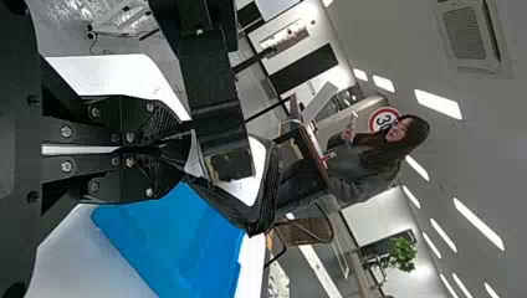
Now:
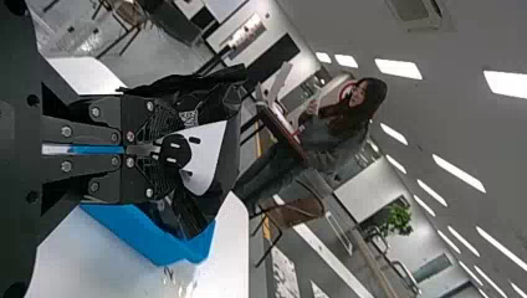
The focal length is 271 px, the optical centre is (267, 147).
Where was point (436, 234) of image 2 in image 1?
[438, 277]
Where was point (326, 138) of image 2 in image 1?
[354, 168]
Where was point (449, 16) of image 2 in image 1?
[509, 61]
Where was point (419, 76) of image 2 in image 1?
[459, 116]
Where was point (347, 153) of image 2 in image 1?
[373, 188]
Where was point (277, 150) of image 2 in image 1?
[300, 170]
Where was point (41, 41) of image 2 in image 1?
[95, 13]
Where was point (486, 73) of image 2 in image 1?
out of view
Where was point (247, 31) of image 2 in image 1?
[290, 34]
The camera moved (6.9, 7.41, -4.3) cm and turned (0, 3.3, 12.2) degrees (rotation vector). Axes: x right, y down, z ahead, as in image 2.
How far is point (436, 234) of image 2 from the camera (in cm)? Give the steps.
In image 1: (438, 277)
Lens distortion: small
Without the rotation = (438, 277) rotated by (0, -3.3, -12.2) degrees = (439, 236)
Shift in x = 439 − 436 = 3 px, too small to triangulate
Depth by eye ≈ 693.7 cm
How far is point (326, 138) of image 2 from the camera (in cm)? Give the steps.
In image 1: (354, 168)
Lens distortion: small
Without the rotation = (354, 168) rotated by (0, -3.3, -12.2) degrees = (340, 151)
Shift in x = 340 − 326 = 14 px
Pixels from centre = 340 − 267 = 73 px
Depth = (focal length × move right − pixels from centre × move ahead) / shift = (271 × 6.9 − 73 × (-4.3)) / 14 = (1869.9 − (-313.9)) / 14 = 2183.8 / 14 = 156.0 cm
